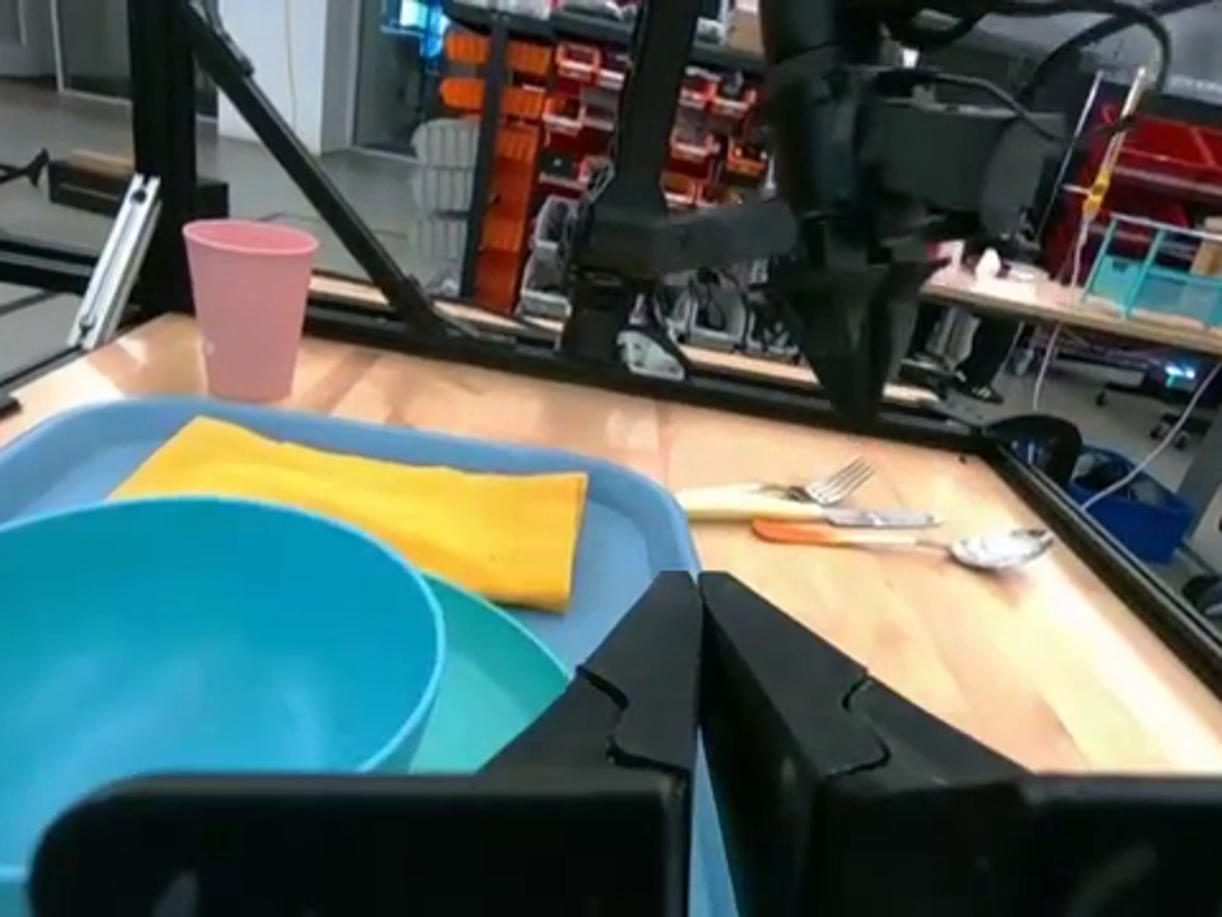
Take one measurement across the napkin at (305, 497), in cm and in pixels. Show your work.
True span: about 22.8 cm
Opposite edges: (138, 470), (577, 543)
Span in pixels = sqrt((577 - 138)^2 + (543 - 470)^2) = 445 px
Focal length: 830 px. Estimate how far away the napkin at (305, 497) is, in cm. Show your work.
Distance from the camera = focal length * true span / span in pixels = 830 * 22.8 / 445 = 42.5 cm
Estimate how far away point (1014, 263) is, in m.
2.67
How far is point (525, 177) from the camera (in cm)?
246.7
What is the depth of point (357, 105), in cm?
492.2
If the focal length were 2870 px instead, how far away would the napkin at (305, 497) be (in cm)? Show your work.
Distance from the camera = focal length * true span / span in pixels = 2870 * 22.8 / 445 = 147.0 cm
